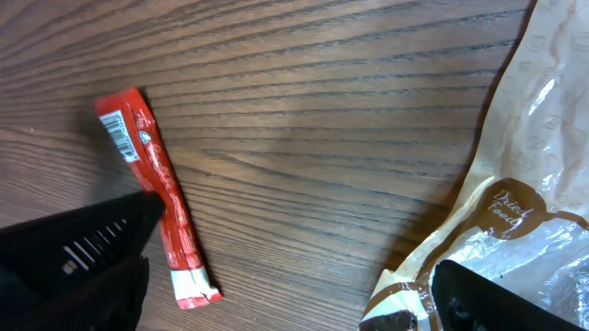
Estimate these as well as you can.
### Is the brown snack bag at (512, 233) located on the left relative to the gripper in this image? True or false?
false

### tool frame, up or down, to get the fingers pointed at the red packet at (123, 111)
To aim directly at the red packet at (123, 111), the end effector must shift, in its own frame, up.

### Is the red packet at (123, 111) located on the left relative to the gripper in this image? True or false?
true

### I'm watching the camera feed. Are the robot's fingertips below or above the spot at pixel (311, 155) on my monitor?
In the image, the robot's fingertips are below the spot at pixel (311, 155).

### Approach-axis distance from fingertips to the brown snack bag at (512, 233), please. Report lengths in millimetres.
The brown snack bag at (512, 233) is 17 millimetres ahead.

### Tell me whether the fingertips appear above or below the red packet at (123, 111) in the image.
The fingertips appear below the red packet at (123, 111) in the image.

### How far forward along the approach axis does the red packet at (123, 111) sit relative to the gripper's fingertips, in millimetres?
That'd be 109 millimetres.

